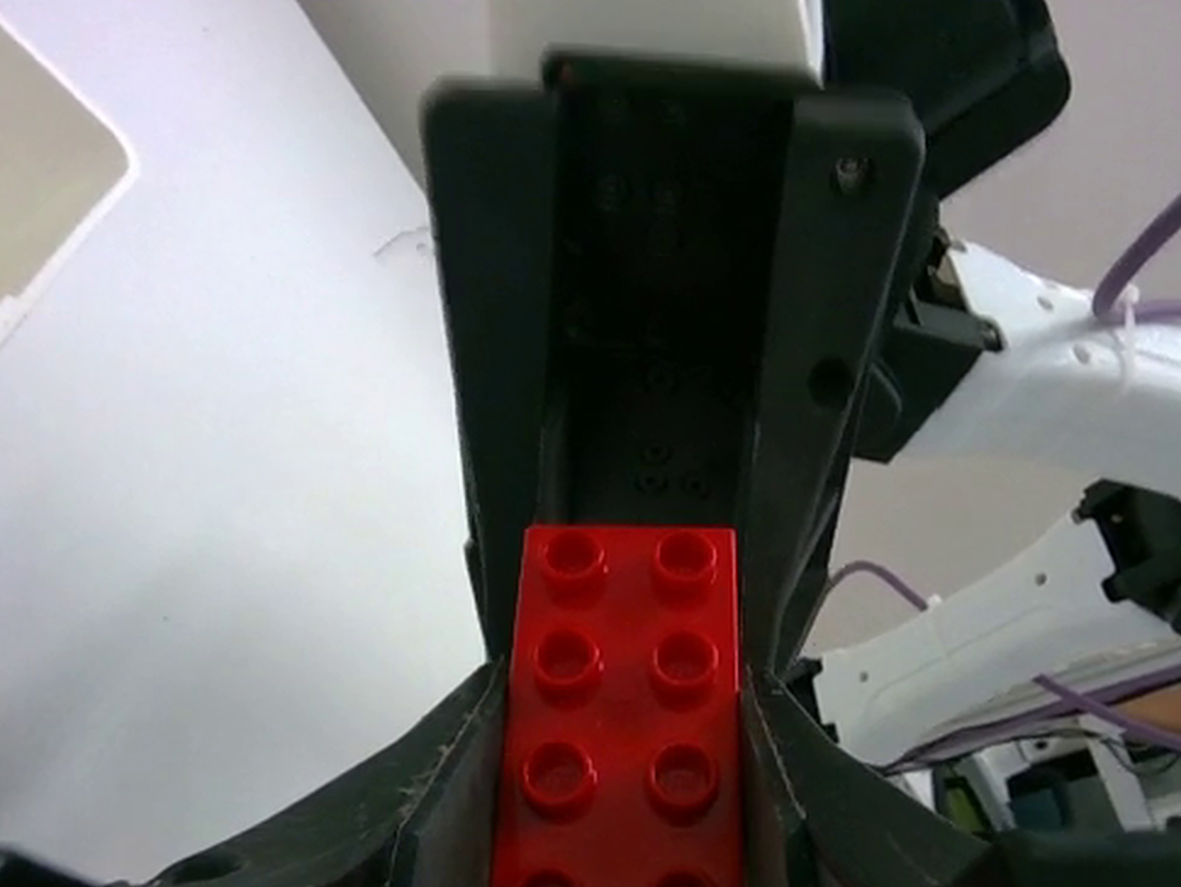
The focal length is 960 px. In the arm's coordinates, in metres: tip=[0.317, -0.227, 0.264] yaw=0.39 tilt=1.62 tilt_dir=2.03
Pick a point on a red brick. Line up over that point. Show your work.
Red brick: pixel (619, 788)
Going straight down, the gripper lands at: (625, 687)
Error right in the image ~ -0.010 m
Error up in the image ~ -0.026 m
Image right, in the arm's axes = (cos(yaw), sin(yaw)) = (cos(0.39), sin(0.39)) = (0.925, 0.380)
Image up, in the arm's axes = (-sin(yaw), cos(yaw)) = (-0.380, 0.925)
Move = error right * image right + error up * image up = -0.010 * (0.925, 0.380) + (-0.026) * (-0.380, 0.925) = (0.001, -0.028) m
New position = tip + move = (0.317, -0.227) + (0.001, -0.028) = (0.318, -0.255) m
Distance to move = sqrt(0.001**2 + (-0.028)**2) = 0.028 m
Lined up to begin with (within 0.02 m)? 0.028 >= 0.02, so no
